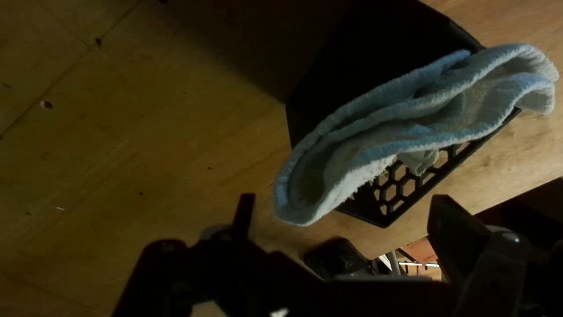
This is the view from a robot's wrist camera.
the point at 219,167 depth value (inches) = 14.6
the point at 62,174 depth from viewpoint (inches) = 14.3
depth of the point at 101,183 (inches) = 14.7
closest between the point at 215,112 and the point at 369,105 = point at 369,105
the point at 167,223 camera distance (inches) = 16.7
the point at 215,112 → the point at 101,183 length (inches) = 6.6
